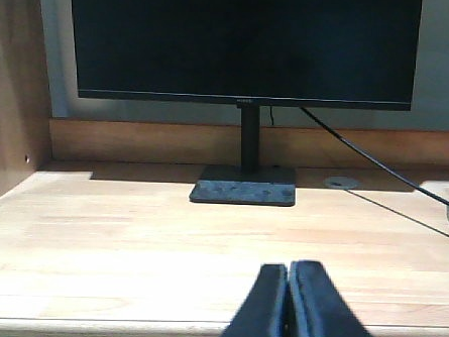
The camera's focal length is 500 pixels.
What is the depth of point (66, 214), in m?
0.75
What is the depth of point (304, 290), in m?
0.10
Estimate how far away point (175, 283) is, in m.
0.59
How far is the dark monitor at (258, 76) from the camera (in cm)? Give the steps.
Actual span ≈ 55.0 cm
Opposite edges: (77, 76), (414, 76)
Apparent span = 414 − 77 = 337 px
Distance from the camera = focal length × actual span ÷ apparent span = 500 × 55.0 ÷ 337 = 81.6 cm
